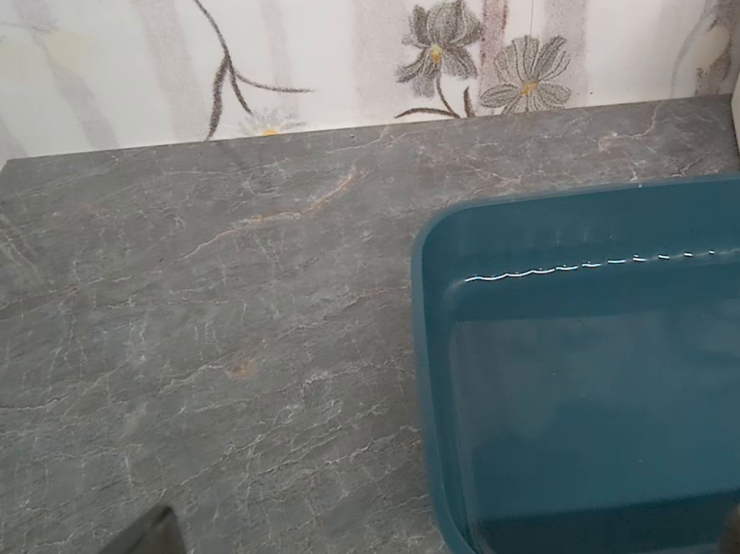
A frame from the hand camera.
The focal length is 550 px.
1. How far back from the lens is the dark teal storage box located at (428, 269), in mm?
roughly 395 millimetres
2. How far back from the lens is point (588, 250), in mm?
roughly 428 millimetres
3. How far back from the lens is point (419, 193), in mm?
roughly 521 millimetres
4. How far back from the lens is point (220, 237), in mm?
roughly 516 millimetres
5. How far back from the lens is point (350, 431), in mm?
roughly 391 millimetres
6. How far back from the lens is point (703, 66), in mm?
roughly 555 millimetres
